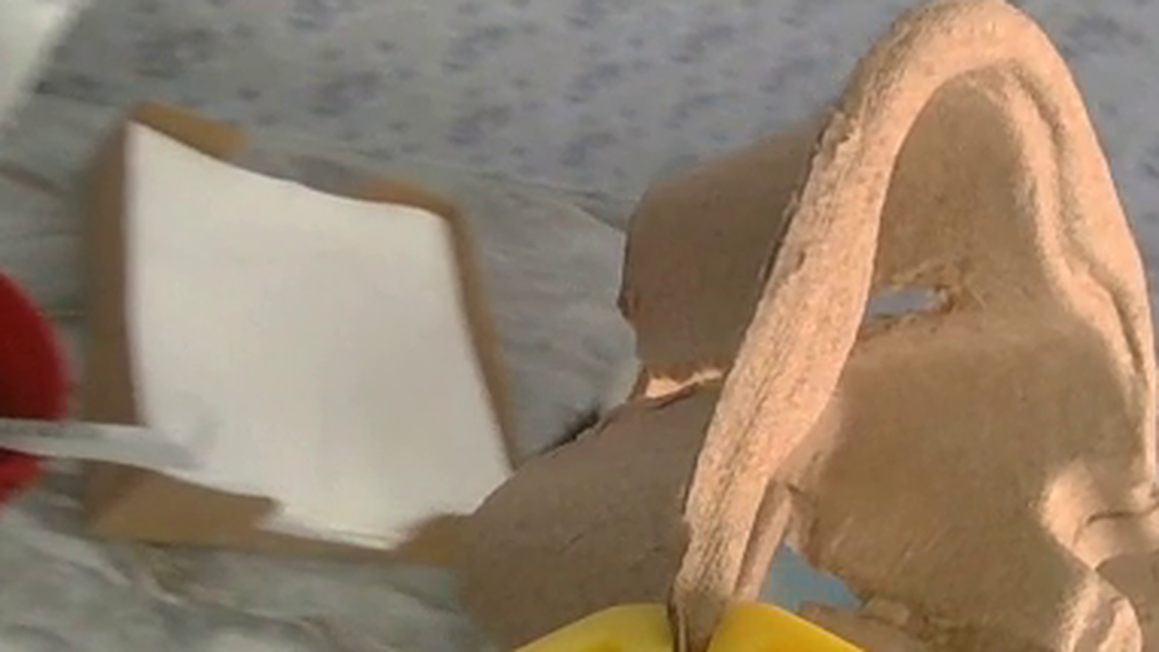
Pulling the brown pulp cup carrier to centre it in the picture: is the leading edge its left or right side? Left
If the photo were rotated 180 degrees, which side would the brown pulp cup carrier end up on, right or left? Left
